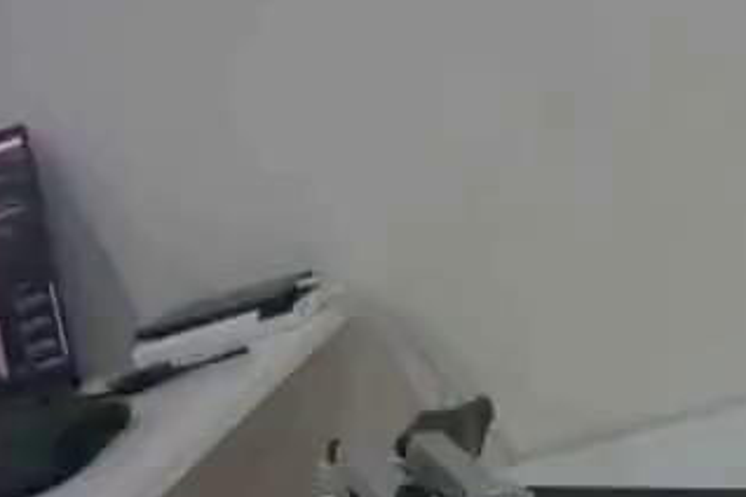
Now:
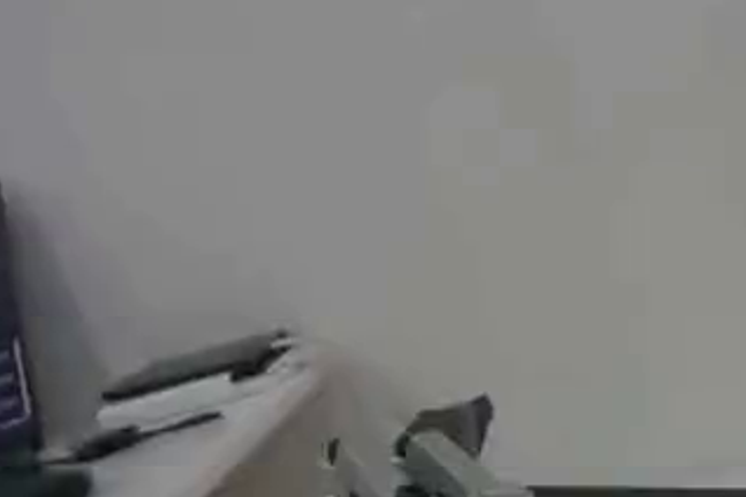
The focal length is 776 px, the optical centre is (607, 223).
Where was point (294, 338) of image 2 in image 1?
[319, 277]
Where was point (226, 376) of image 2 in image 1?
[254, 314]
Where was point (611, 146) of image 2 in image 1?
[627, 82]
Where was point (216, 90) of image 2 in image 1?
[234, 32]
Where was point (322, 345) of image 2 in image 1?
[347, 286]
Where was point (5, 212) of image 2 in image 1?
[35, 157]
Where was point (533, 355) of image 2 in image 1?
[553, 292]
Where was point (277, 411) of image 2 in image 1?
[303, 347]
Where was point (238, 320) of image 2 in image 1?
[263, 261]
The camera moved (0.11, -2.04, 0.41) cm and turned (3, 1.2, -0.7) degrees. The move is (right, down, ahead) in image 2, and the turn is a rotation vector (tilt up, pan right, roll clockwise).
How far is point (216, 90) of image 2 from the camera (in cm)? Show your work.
Match in image 1: (234, 32)
Lens distortion: small
Without the rotation = (234, 32) rotated by (-3, -1.2, 0.7) degrees = (220, 68)
Parallax in y = 68 - 90 = -22 px
Pixels from centre = 68 - 223 = -155 px
Depth = (focal length * move down - pixels from centre * move ahead) / parallax = (776 * (-2.04) - (-155) * 0.41) / (-22) = (-1583.04 - (-63.55)) / (-22) = -1519.49 / (-22) = 69.1 cm
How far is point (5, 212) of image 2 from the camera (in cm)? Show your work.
Match in image 1: (35, 157)
Lens distortion: small
Without the rotation = (35, 157) rotated by (-3, -1.2, 0.7) degrees = (12, 190)
Parallax in y = 190 - 212 = -22 px
Pixels from centre = 190 - 223 = -33 px
Depth = (focal length * move down - pixels from centre * move ahead) / parallax = (776 * (-2.04) - (-33) * 0.41) / (-22) = (-1583.04 - (-13.53)) / (-22) = -1569.51 / (-22) = 71.3 cm
